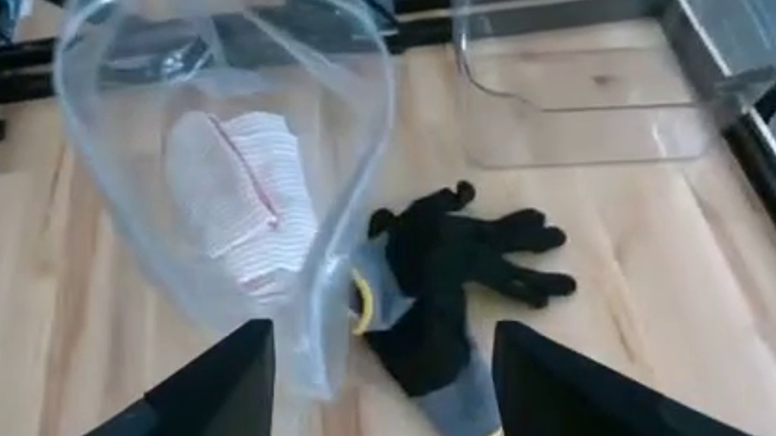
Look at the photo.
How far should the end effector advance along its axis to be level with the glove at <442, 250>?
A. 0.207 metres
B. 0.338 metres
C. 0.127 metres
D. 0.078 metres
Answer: B
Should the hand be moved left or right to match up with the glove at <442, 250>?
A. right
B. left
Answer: A
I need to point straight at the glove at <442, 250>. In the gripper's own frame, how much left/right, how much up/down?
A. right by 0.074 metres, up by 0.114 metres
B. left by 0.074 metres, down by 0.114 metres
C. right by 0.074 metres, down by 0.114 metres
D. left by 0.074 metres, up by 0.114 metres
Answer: C
